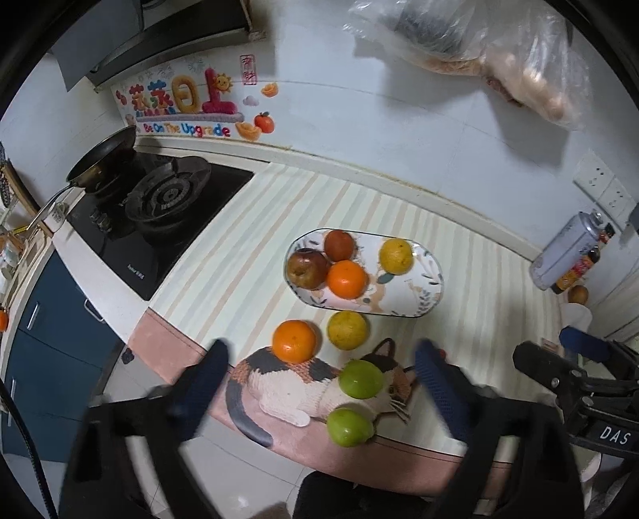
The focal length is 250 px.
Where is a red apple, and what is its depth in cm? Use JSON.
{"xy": [307, 265], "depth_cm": 36.2}
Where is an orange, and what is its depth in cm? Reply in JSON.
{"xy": [347, 280], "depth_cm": 36.8}
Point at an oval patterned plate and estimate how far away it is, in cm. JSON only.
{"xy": [411, 294], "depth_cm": 40.9}
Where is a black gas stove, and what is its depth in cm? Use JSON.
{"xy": [140, 218], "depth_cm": 44.5}
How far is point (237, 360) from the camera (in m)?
0.351
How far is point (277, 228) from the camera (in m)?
0.486
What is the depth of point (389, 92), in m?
0.355
